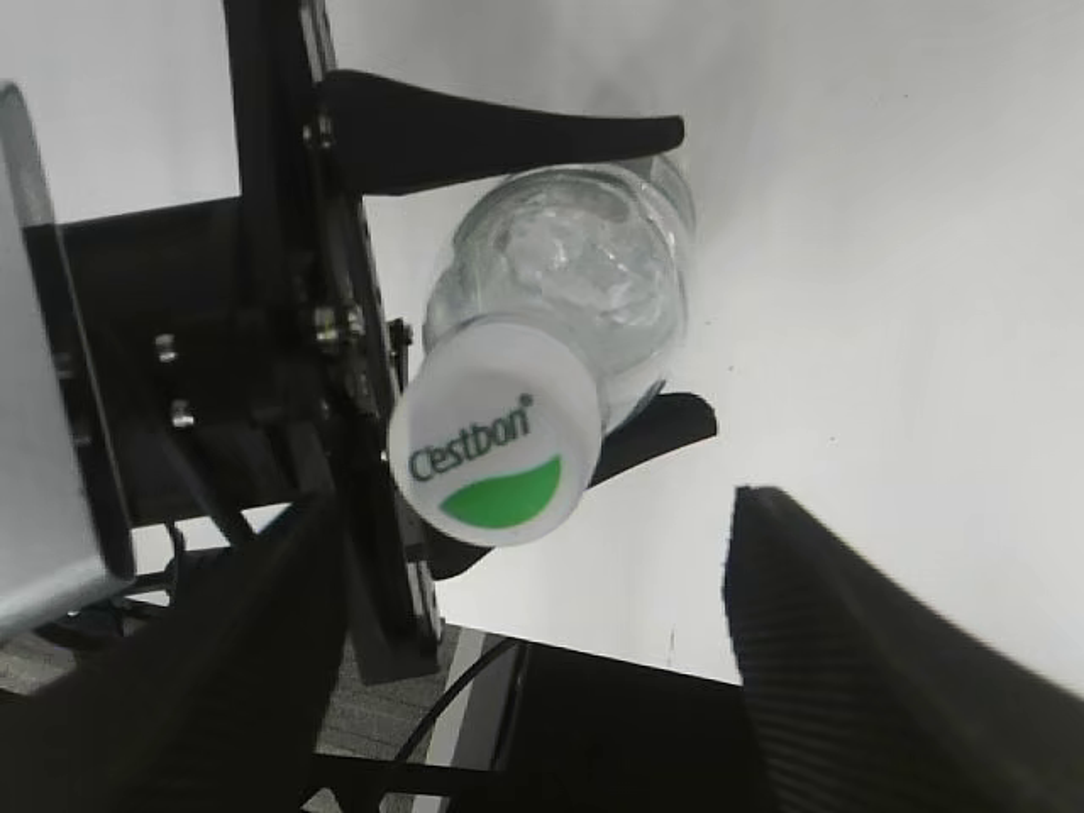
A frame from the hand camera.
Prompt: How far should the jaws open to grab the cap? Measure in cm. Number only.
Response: 3.1

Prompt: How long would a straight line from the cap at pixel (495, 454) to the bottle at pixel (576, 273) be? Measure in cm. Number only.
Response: 6.1

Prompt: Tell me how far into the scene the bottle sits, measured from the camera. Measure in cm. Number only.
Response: 17.0

